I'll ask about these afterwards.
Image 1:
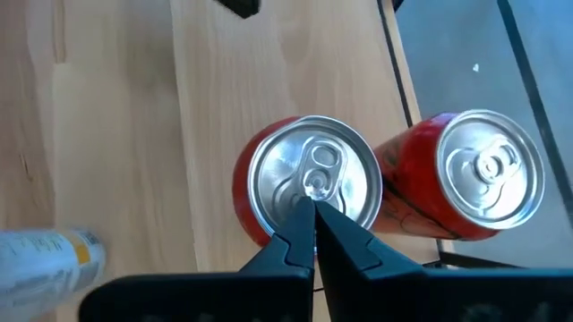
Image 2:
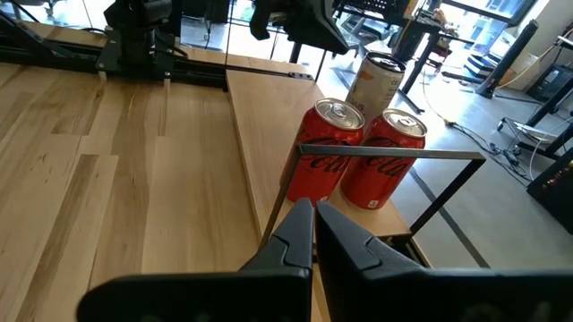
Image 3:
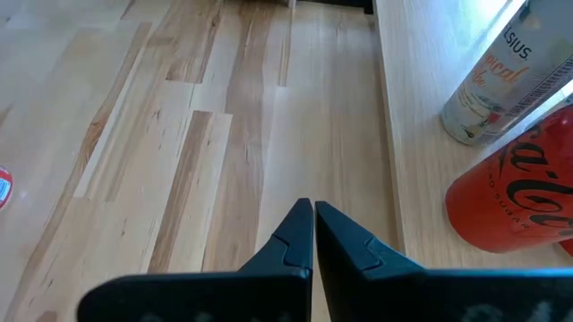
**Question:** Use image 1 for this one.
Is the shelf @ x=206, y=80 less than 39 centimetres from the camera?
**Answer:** yep

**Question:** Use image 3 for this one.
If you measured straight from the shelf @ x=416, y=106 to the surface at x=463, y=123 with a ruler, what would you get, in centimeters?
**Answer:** 4.8 centimetres

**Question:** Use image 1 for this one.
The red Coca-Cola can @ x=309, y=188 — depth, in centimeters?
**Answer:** 10.6 centimetres

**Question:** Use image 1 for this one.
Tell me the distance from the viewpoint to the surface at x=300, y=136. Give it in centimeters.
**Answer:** 11.1 centimetres

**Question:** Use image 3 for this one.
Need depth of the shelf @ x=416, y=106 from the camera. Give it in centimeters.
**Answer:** 29.1 centimetres

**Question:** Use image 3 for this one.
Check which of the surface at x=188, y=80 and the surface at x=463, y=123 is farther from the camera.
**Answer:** the surface at x=188, y=80

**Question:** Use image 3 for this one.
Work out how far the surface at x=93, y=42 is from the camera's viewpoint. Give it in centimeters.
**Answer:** 36.5 centimetres

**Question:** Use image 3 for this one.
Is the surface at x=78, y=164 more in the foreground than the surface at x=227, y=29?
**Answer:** yep

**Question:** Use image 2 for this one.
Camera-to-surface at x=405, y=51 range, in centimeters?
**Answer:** 303.4 centimetres

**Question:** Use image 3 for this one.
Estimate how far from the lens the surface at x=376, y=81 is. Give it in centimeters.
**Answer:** 36.5 centimetres

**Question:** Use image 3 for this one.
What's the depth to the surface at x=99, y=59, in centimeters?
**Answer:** 35.1 centimetres

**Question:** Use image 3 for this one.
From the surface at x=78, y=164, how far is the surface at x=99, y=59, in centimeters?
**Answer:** 14.6 centimetres

